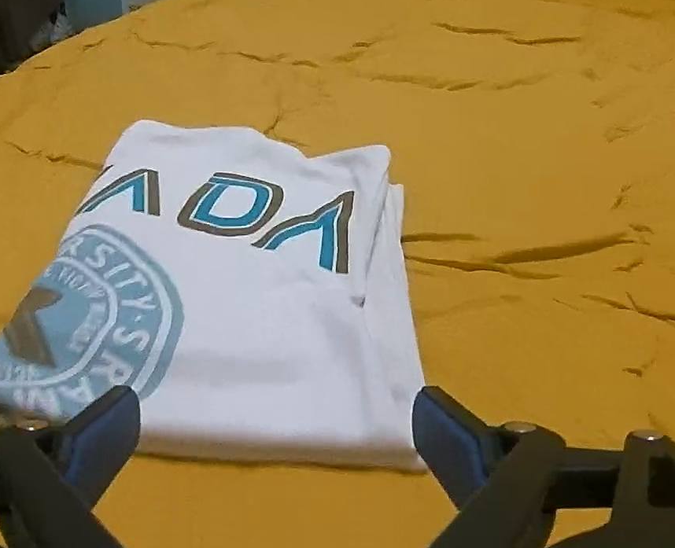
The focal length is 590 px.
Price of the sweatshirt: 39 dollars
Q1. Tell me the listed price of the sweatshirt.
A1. 39 dollars

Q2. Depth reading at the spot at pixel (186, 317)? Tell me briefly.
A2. 0.394 meters.

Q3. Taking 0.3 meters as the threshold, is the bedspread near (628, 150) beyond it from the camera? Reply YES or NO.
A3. YES

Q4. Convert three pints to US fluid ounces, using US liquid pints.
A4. 48 fluid ounces

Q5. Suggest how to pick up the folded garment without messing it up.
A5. Support it from underneath, keeping it flat

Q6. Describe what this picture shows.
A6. A folded white garment with teal and brown printing lies on a wrinkled mustard-yellow cloth, with two dark gripper fingers in the foreground.

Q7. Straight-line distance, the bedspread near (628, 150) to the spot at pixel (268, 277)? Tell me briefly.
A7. approx 0.459 meters

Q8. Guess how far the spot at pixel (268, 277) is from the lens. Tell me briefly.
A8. Roughly 0.428 meters from the viewpoint.

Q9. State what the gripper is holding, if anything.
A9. Nothing; its fingers are open

